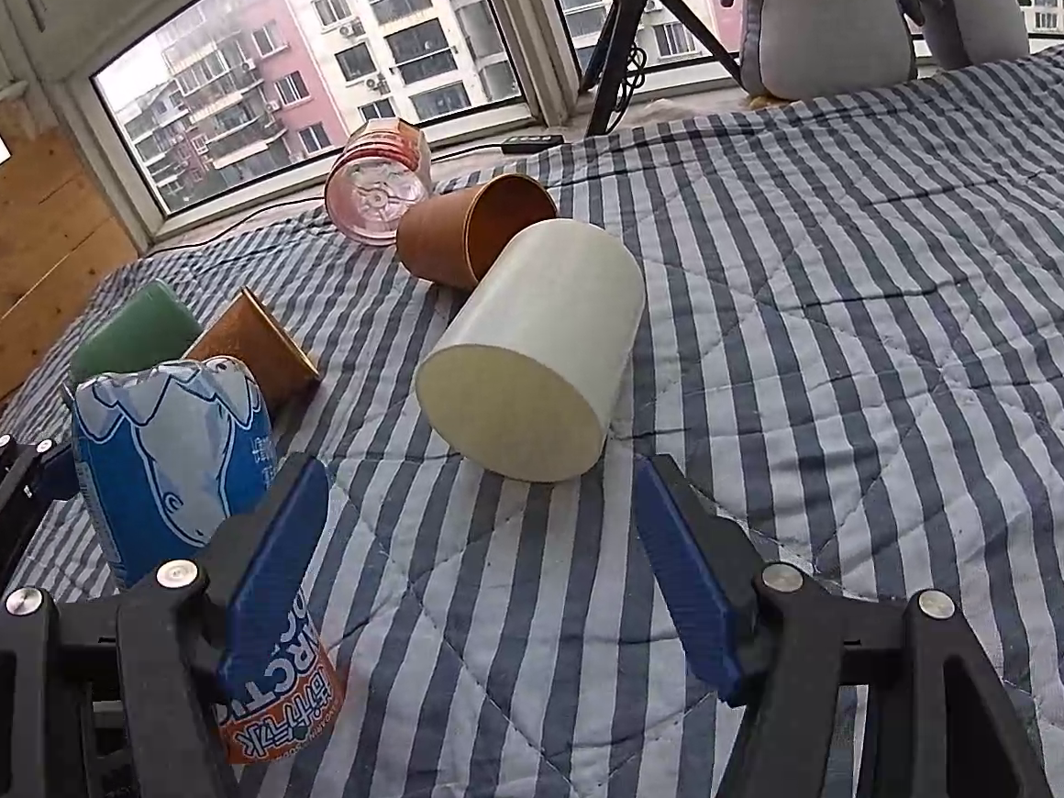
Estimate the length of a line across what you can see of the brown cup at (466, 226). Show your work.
Real size ≈ 9.1 cm
Edge pixels: (412, 273), (524, 176)
Size in pixels = √((524 − 412)² + (273 − 176)²) = 148 px
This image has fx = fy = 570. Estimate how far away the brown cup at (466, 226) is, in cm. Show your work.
Depth = focal length × real size ÷ size in pixels = 570 × 9.1 ÷ 148 = 35.0 cm
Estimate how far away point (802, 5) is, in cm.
38.2
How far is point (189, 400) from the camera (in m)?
0.137
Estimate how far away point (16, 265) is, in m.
0.599
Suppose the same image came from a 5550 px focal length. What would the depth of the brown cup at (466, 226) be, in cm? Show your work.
Depth = focal length × real size ÷ size in pixels = 5550 × 9.1 ÷ 148 = 341.2 cm
